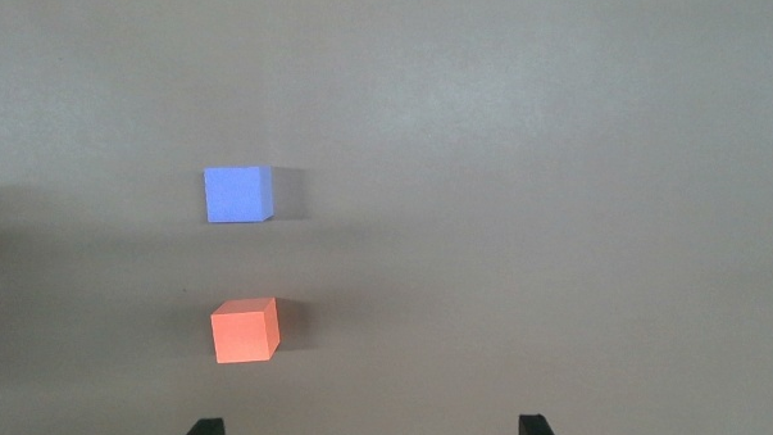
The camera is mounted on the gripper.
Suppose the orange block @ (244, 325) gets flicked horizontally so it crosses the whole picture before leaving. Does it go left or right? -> Right.
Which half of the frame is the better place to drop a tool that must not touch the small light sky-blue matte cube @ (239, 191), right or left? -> Right.
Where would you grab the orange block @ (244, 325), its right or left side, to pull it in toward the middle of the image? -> Right.
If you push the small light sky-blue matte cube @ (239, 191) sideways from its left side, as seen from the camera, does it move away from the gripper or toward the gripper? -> Toward the gripper.
